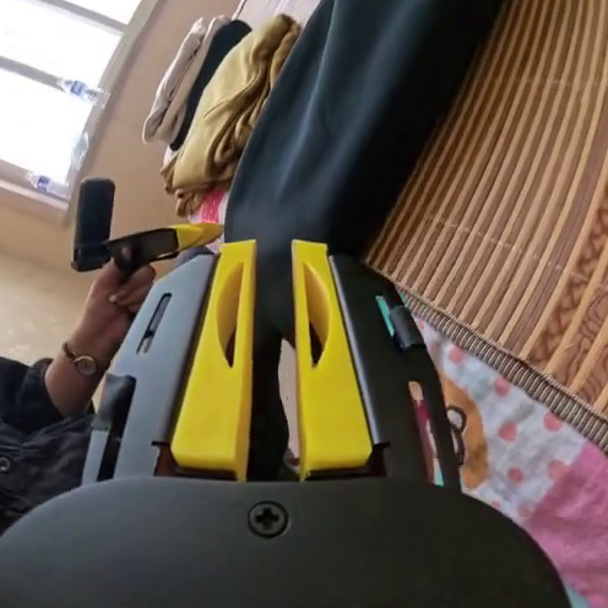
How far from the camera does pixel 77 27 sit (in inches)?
41.25

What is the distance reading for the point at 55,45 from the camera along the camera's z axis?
3.427 ft

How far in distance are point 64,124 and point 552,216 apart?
73.28 inches

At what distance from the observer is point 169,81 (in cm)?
61.4

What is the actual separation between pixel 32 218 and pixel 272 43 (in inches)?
60.34

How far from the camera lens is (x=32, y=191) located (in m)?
1.253

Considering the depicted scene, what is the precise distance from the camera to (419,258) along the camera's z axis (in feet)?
0.632

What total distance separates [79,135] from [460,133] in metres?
1.727

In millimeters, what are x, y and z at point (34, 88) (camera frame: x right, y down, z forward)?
(-1274, -991, 1096)

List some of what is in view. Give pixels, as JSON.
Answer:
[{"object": "window", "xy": [10, 23]}, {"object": "jeans", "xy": [390, 23]}]

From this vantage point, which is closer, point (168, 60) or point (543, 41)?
point (543, 41)

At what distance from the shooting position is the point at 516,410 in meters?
0.137

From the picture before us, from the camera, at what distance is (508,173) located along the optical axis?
0.514 feet

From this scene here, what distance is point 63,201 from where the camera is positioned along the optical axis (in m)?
1.333

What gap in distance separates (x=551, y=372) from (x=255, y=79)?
45.8 cm

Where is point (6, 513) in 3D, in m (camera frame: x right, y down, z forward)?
(-0.235, 0.184, 0.188)

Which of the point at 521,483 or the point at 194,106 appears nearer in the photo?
the point at 521,483

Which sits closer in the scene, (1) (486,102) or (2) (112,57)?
(1) (486,102)
